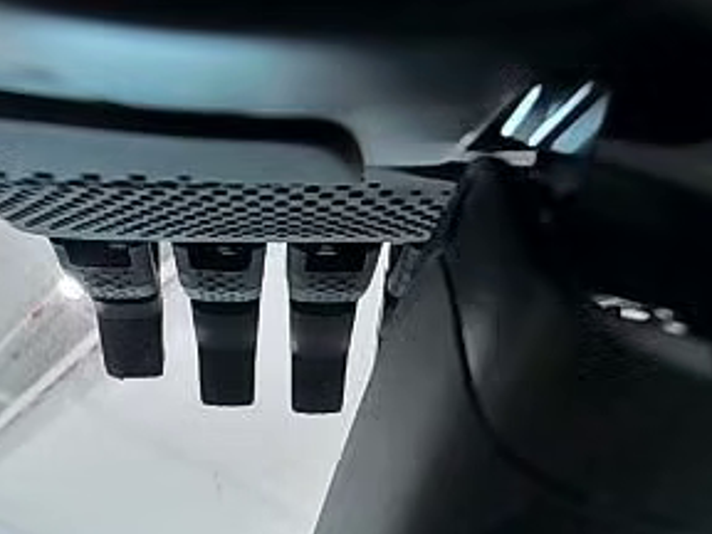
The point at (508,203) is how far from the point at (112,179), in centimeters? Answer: 3.9
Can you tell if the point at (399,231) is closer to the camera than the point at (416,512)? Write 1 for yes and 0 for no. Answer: 0
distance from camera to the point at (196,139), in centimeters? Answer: 6.5
